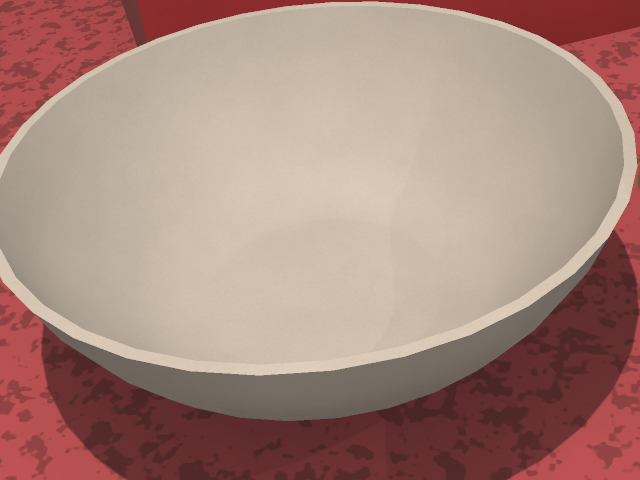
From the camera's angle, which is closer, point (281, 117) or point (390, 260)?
point (390, 260)

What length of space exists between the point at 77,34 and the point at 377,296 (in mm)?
230

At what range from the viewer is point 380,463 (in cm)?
25.4

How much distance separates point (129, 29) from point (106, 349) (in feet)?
0.889

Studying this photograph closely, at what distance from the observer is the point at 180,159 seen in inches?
12.92

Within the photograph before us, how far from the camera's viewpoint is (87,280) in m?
0.284

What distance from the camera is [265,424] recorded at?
0.268 meters

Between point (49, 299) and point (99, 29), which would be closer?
point (49, 299)

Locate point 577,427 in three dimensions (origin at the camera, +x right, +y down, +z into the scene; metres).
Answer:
(0.063, 0.046, 0.257)

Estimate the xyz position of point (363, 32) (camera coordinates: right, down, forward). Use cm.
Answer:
(1.4, -6.6, 33.2)

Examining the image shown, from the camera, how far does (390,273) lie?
304 millimetres

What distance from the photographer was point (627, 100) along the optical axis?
1.219ft

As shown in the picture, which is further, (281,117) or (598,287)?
(281,117)

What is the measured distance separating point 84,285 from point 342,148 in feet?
0.326

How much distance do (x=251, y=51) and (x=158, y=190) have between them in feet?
0.180

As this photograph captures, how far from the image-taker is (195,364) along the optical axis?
0.210 metres

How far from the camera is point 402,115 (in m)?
0.332
